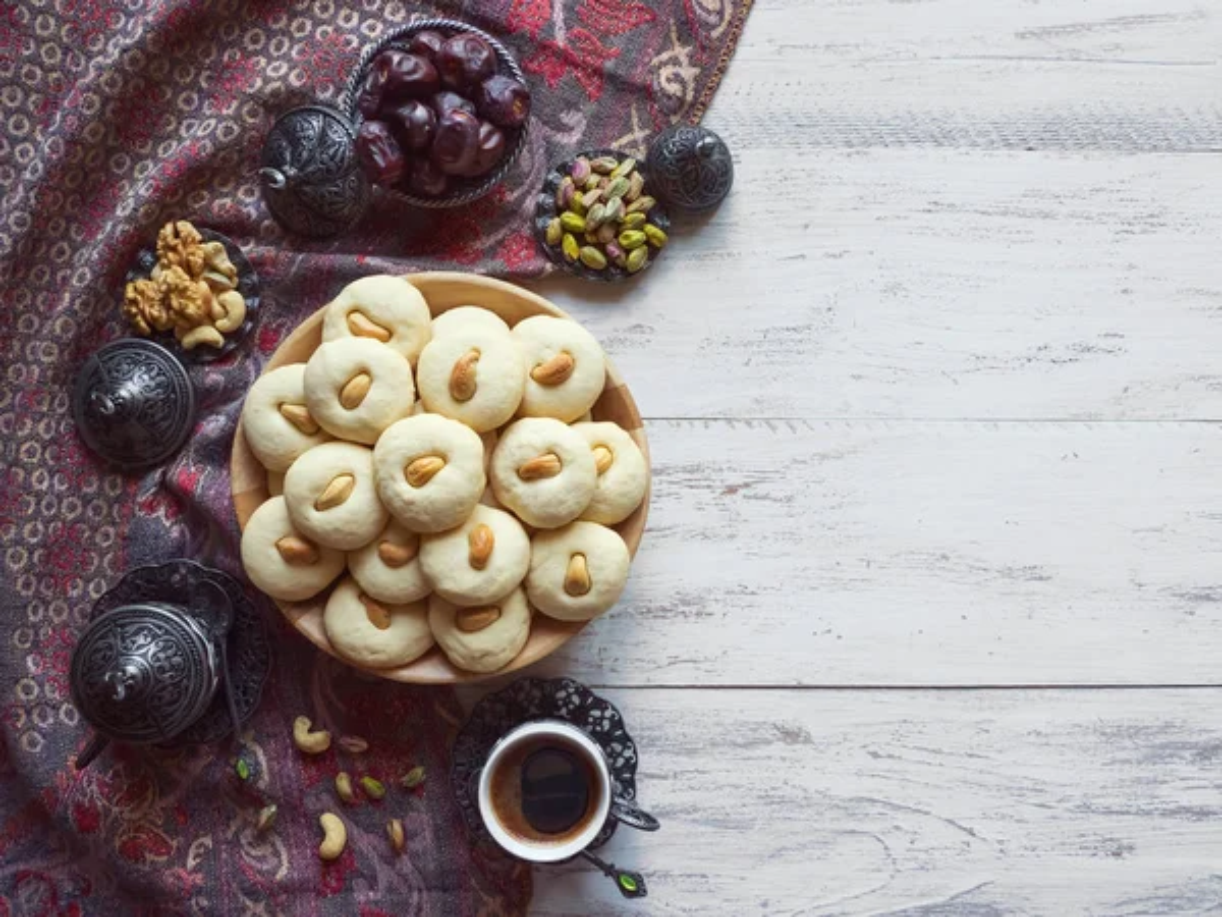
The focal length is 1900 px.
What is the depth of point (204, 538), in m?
1.124
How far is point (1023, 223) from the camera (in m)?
1.176
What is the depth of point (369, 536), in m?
1.024
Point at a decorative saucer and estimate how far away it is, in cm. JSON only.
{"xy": [540, 708], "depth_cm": 110.6}
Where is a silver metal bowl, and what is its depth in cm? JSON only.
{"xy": [510, 135], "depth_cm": 110.0}
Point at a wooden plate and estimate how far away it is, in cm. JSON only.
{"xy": [442, 302], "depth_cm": 107.2}
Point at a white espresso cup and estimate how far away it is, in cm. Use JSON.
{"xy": [510, 803], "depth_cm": 107.8}
